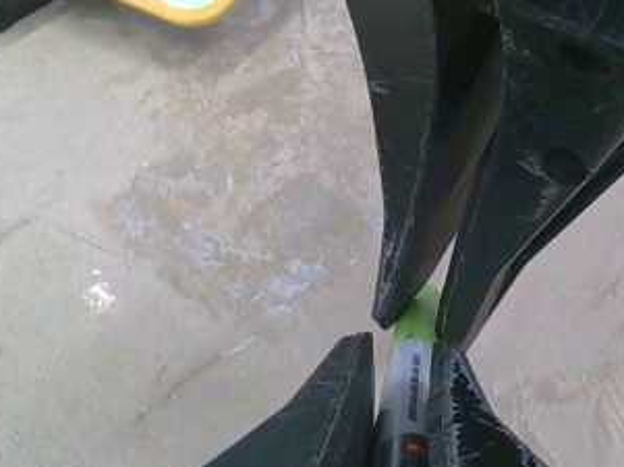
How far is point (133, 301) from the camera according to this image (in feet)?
0.89

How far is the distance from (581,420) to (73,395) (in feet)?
0.53

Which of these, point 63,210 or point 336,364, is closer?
point 336,364

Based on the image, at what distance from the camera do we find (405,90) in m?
0.14

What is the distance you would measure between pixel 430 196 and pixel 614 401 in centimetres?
15.8

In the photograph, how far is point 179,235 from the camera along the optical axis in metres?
0.29

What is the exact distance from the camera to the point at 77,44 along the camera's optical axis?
34.3 cm

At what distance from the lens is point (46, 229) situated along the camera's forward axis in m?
0.28

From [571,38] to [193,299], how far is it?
20.1 centimetres

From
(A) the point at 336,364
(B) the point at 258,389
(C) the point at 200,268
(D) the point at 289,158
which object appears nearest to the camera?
(A) the point at 336,364

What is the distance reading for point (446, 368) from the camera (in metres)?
0.13

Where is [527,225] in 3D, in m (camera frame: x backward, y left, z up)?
(-0.141, -0.038, 0.001)

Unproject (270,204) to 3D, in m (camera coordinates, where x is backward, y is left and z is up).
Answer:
(-0.306, 0.014, 0.011)

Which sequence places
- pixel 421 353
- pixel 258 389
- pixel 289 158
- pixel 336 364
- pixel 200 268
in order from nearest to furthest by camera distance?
pixel 336 364, pixel 421 353, pixel 258 389, pixel 200 268, pixel 289 158

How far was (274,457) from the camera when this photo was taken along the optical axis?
9.3cm

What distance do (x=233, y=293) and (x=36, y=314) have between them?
6.0 cm

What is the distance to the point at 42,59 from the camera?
0.34m

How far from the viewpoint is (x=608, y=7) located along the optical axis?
88mm

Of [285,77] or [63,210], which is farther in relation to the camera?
[285,77]

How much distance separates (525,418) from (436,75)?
0.17 metres

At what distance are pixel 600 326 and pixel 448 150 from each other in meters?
0.17

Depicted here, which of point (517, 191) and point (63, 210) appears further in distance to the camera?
point (63, 210)

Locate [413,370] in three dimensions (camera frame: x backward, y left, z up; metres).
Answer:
(-0.150, -0.019, -0.026)
